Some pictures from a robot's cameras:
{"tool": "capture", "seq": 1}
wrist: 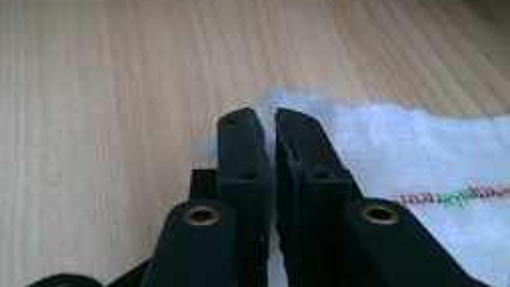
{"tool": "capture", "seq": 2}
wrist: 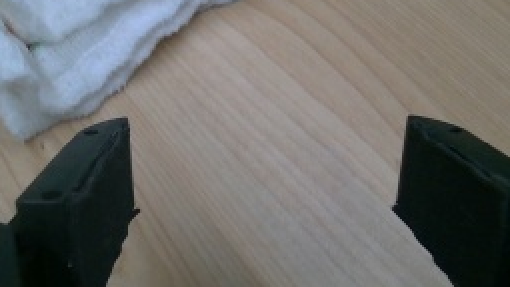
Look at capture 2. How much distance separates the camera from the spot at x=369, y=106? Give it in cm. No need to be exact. 18 centimeters
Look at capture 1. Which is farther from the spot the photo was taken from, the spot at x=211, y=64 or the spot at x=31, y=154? the spot at x=211, y=64
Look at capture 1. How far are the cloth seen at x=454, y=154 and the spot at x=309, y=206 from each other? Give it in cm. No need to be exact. 10 centimeters
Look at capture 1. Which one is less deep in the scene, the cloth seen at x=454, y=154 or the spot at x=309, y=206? the spot at x=309, y=206
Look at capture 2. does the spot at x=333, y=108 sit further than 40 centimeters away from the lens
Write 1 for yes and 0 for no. 0
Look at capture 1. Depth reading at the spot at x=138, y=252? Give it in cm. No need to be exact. 12 centimeters
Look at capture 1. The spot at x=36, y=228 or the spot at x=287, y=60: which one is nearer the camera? the spot at x=36, y=228
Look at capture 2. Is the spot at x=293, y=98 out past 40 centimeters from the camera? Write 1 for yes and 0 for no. 0
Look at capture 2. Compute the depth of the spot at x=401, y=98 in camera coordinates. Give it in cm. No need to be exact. 19 centimeters
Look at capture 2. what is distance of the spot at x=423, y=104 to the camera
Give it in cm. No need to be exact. 19 centimeters
